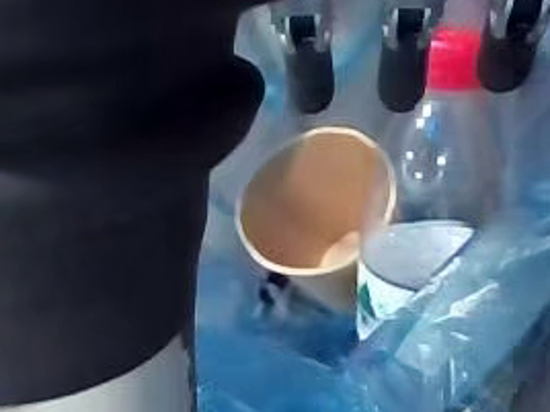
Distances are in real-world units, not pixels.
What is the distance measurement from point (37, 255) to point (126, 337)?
1.2 centimetres

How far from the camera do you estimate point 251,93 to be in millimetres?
65

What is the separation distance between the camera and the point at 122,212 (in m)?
0.06

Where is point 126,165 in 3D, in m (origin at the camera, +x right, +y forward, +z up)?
(-0.012, 0.054, 0.004)

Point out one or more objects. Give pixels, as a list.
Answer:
- red cap (454, 58)

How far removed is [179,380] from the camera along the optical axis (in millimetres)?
68

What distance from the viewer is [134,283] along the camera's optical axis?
0.06 meters

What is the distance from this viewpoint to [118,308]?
0.192 ft

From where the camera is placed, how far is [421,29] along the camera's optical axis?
15.6 centimetres

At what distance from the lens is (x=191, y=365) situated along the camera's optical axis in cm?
7.1

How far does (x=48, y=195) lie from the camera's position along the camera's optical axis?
0.168 feet

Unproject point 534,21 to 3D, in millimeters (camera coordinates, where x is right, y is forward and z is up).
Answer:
(62, 141, 44)
